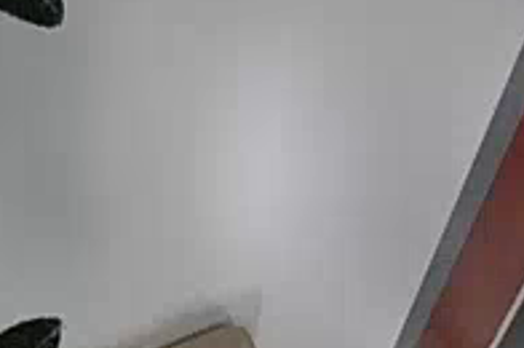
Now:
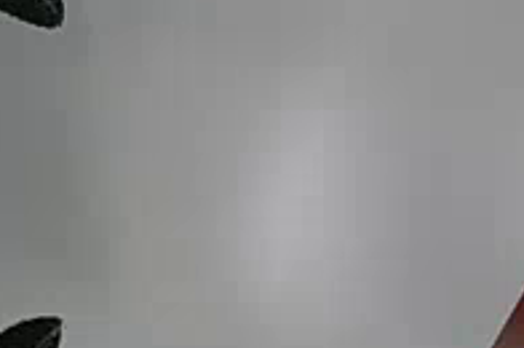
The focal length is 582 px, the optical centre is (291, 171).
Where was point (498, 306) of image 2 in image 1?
[433, 211]
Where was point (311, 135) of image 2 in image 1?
[199, 18]
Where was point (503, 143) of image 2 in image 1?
[414, 30]
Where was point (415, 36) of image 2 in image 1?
out of view
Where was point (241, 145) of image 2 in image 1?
[122, 29]
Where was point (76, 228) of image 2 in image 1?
out of view
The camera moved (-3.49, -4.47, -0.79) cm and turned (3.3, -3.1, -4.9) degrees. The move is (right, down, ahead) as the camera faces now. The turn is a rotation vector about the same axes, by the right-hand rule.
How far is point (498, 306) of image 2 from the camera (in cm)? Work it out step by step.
Same point in image 1: (433, 211)
Lens distortion: small
Without the rotation = (433, 211) rotated by (-3.3, 3.1, 4.9) degrees = (462, 259)
Disparity in y = 259 - 306 = -47 px
Pixels from centre = 259 - 171 = 88 px
Depth = (focal length · move down - pixels from centre · move ahead) / disparity = (582 · (-4.47) - 88 · (-0.79)) / (-47) = (-2601.54 - (-69.52)) / (-47) = -2532.02 / (-47) = 53.9 cm
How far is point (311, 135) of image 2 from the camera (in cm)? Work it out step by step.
Same point in image 1: (199, 18)
Lens distortion: small
Without the rotation = (199, 18) rotated by (-3.3, 3.1, 4.9) degrees = (244, 48)
Disparity in y = 48 - 135 = -87 px
Pixels from centre = 48 - 171 = -123 px
Depth = (focal length · move down - pixels from centre · move ahead) / disparity = (582 · (-4.47) - (-123) · (-0.79)) / (-87) = (-2601.54 - 97.17) / (-87) = -2698.71 / (-87) = 31.0 cm
